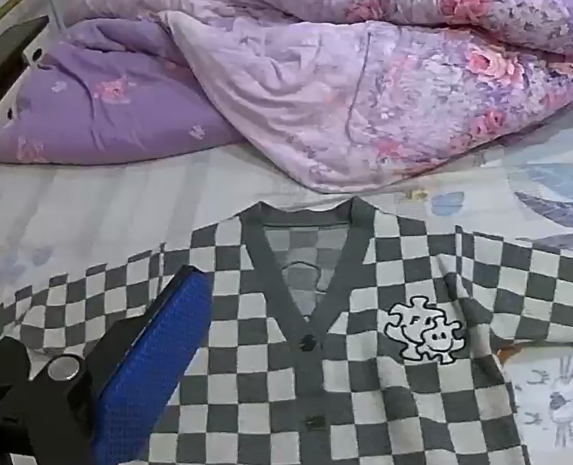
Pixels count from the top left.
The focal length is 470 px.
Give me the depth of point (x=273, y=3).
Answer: 128.1 cm
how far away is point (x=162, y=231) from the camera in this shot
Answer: 91.0 cm
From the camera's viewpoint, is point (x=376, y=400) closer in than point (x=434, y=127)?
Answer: yep
